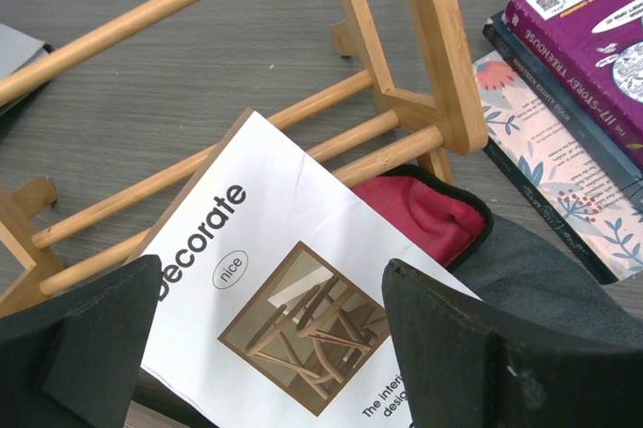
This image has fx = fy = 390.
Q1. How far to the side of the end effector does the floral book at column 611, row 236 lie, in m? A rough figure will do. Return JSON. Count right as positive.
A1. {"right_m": 0.24}

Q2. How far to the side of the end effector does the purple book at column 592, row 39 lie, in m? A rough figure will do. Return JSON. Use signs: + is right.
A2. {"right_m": 0.22}

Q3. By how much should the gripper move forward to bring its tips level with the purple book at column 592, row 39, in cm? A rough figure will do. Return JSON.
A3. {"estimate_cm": 18}

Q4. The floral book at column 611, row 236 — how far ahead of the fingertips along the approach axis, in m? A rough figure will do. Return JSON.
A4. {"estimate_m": 0.08}

